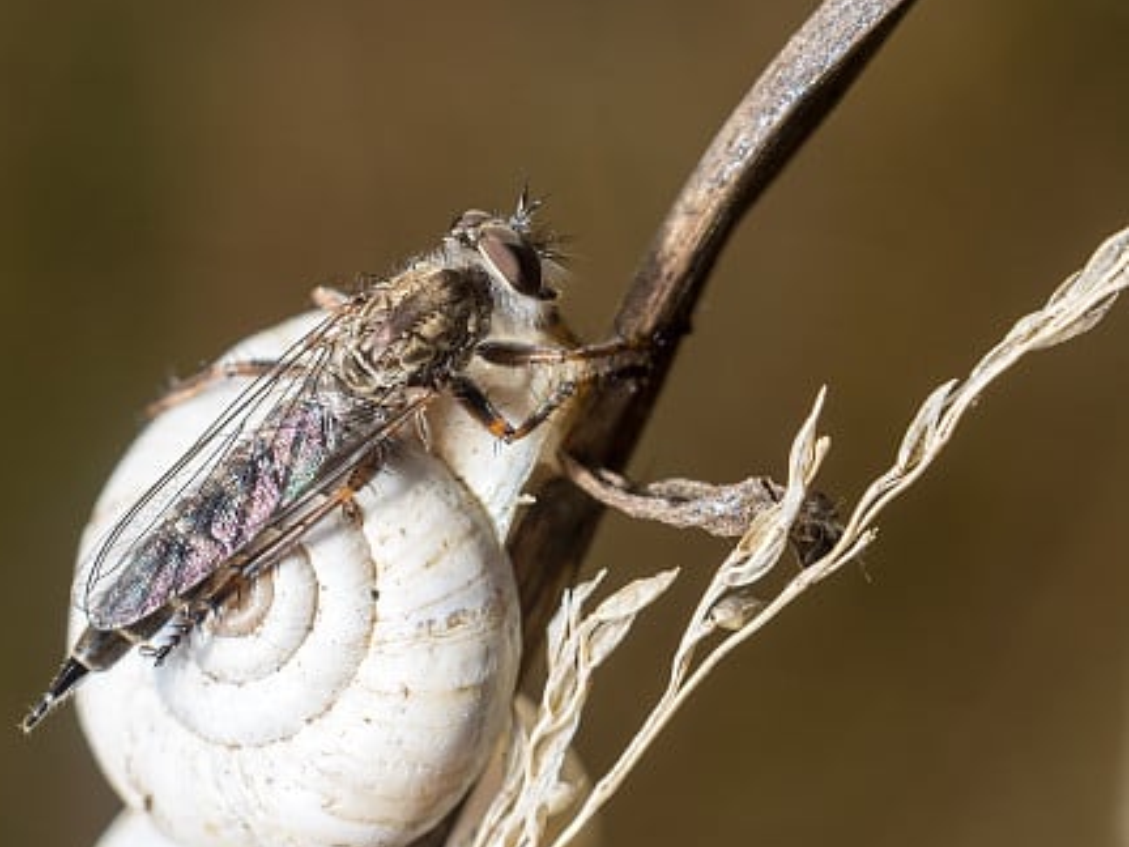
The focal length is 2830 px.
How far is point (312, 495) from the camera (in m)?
0.07
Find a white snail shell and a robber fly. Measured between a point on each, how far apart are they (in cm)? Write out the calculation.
White snail shell: at (320, 665), depth: about 6.4 cm
Robber fly: at (325, 430), depth: about 6.7 cm
Difference across the image: about 0.5 cm
Depth difference = 6.7 - 6.4 = 0.3 cm
Total distance = sqrt(difference across the image^2 + depth difference^2) = sqrt(0.5^2 + 0.3^2) = 0.6 cm
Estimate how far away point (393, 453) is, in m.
0.07
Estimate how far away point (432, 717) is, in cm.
6.3
